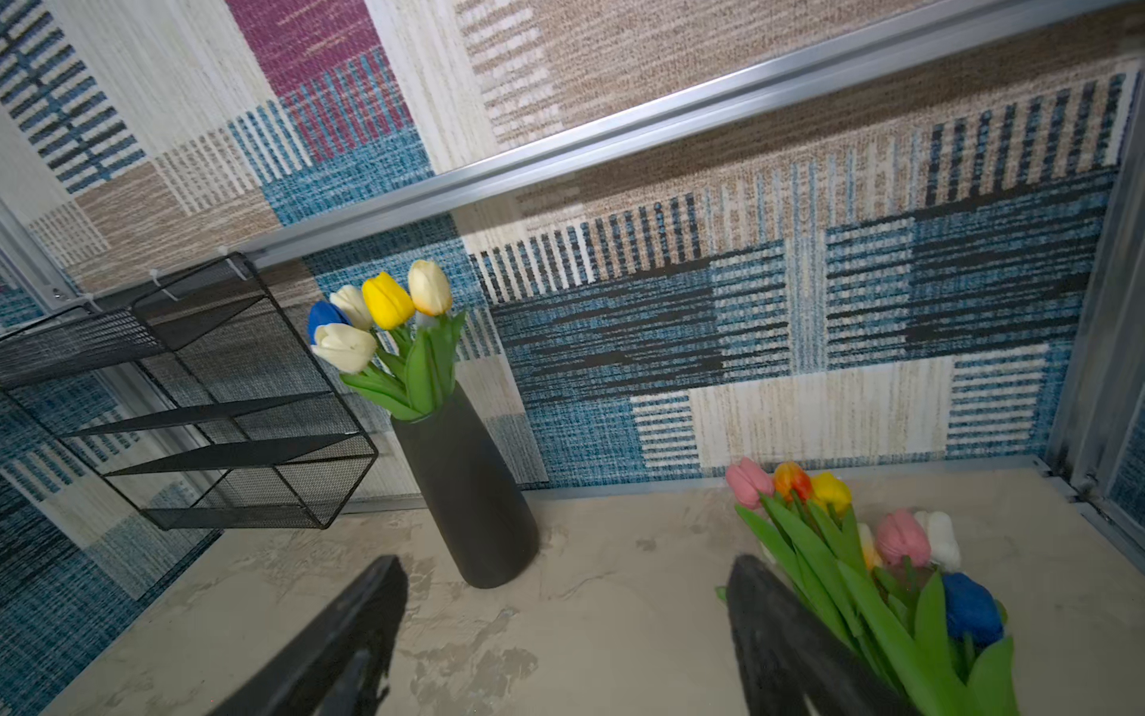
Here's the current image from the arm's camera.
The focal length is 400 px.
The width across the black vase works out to 8.8 cm.
